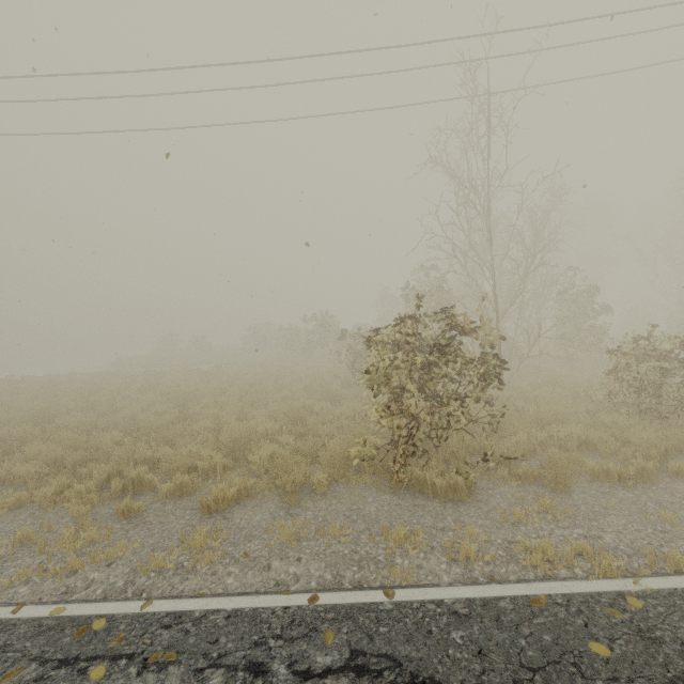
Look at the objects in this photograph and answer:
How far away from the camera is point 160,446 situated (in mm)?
8273

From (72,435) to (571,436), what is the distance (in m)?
12.2

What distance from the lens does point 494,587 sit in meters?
3.54

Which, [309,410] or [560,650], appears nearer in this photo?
[560,650]

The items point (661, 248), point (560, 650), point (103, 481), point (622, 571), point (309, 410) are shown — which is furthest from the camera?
point (661, 248)

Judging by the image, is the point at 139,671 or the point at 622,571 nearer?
the point at 139,671

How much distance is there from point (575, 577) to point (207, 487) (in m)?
5.72

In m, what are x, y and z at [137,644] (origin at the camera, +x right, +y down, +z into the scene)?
(-1.85, 2.75, 3.10)

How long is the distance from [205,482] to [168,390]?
9597 mm

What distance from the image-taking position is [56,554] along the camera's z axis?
15.6 feet

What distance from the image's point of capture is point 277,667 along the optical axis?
2.80m

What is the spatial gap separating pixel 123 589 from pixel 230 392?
10.2 metres

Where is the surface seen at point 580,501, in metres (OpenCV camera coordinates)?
(3.66, 2.45, 5.25)

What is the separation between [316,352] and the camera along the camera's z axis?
26.7 m

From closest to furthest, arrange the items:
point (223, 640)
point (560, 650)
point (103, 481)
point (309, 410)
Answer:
1. point (560, 650)
2. point (223, 640)
3. point (103, 481)
4. point (309, 410)

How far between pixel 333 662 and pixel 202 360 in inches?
1158

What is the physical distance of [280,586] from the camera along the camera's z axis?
3881 millimetres

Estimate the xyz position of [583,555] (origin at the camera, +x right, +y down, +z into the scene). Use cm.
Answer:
(289, 256, 410)

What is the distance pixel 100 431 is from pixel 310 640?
361 inches

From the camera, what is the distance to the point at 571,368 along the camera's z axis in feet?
49.3

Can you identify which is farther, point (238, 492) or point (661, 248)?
point (661, 248)

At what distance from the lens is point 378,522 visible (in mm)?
5039

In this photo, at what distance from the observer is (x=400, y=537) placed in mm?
4523
